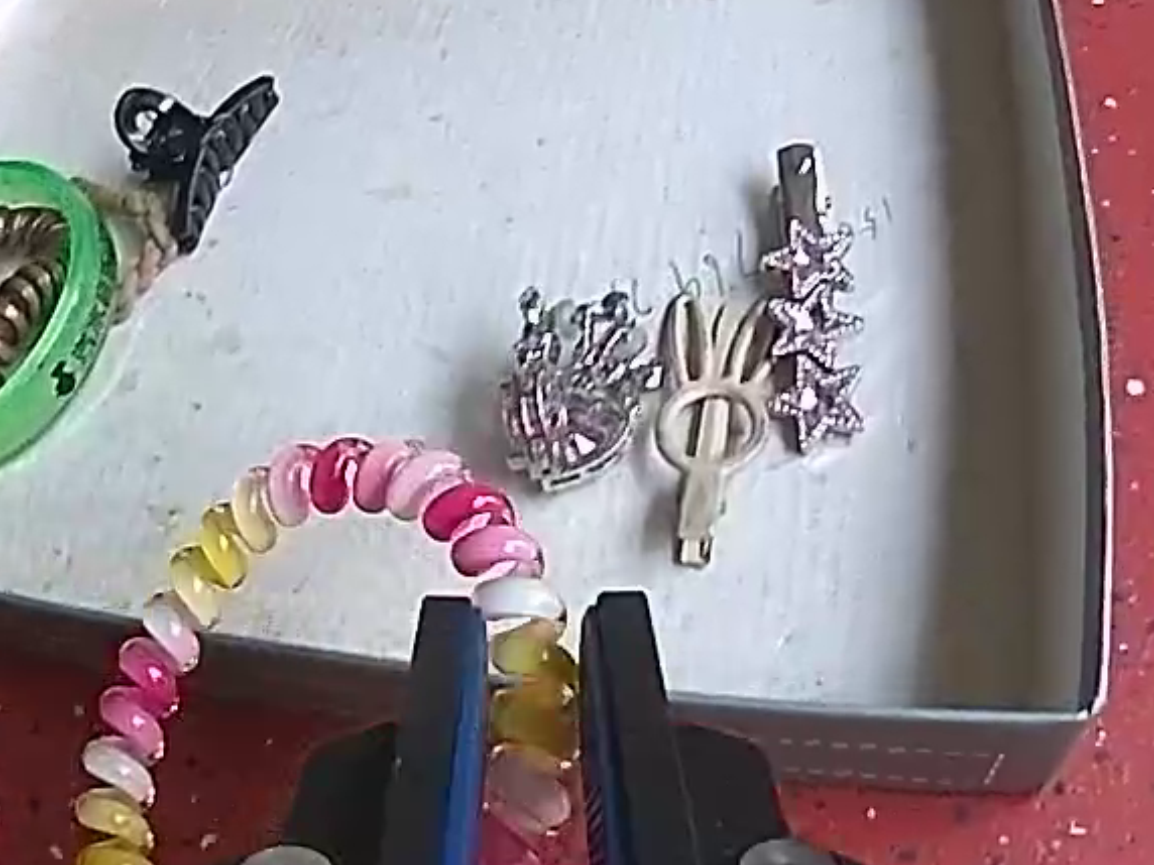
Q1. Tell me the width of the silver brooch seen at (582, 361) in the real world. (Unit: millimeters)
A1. 26 millimetres

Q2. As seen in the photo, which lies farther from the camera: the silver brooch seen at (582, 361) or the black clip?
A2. the black clip

